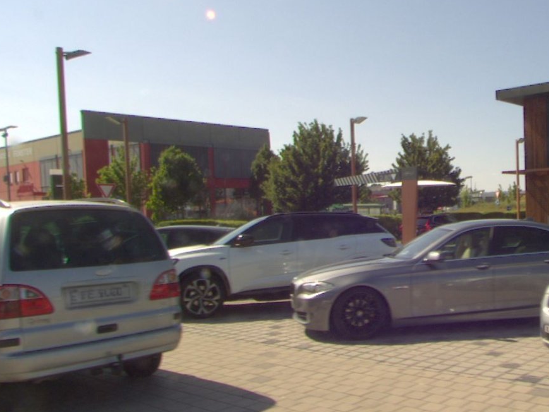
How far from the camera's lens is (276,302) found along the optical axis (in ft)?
38.4

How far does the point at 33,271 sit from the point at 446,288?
4.72 meters

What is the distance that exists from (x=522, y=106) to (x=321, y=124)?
1647cm

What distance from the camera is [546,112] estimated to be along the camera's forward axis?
39.1 meters

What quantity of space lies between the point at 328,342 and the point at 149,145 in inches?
2530

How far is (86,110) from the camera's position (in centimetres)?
6582

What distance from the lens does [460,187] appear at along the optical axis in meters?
39.8

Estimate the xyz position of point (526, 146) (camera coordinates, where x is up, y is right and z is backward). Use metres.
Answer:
(4.01, 17.10, -40.19)

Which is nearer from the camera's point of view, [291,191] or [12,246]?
[12,246]

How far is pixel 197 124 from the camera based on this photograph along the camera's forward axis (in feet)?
243

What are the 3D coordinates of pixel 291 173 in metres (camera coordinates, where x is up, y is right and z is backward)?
(1.62, 0.98, -33.04)

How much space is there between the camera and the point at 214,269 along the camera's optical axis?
33.7ft

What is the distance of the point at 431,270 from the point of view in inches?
304

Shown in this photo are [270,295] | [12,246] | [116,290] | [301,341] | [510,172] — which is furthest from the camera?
[510,172]

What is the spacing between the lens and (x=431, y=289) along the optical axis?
768 centimetres

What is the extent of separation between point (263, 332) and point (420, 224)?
19811mm

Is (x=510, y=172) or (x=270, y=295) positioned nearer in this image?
(x=270, y=295)

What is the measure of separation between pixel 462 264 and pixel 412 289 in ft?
2.43

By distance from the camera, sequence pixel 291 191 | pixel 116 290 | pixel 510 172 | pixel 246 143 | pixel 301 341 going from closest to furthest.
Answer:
pixel 116 290
pixel 301 341
pixel 291 191
pixel 510 172
pixel 246 143

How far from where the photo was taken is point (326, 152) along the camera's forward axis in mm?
32684

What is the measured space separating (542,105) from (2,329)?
40237 millimetres

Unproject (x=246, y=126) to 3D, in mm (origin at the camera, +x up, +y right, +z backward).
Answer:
(9273, -3094, -78731)

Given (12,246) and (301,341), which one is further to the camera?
(301,341)
